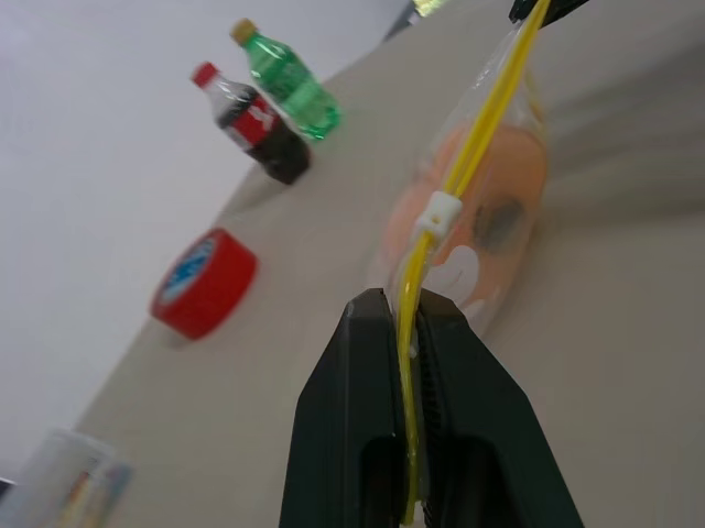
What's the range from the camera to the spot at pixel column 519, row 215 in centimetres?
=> 17.1 cm
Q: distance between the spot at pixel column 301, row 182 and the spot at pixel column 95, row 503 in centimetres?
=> 34.9 cm
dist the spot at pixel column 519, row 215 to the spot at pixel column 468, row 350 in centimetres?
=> 11.8 cm
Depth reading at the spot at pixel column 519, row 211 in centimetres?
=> 17.1 cm
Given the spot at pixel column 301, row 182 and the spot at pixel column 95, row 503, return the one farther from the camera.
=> the spot at pixel column 301, row 182
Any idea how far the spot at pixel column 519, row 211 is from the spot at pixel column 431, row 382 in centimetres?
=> 12.5 cm
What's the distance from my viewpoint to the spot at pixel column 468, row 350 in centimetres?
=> 6.9 cm
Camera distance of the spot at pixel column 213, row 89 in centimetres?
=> 43.4 cm
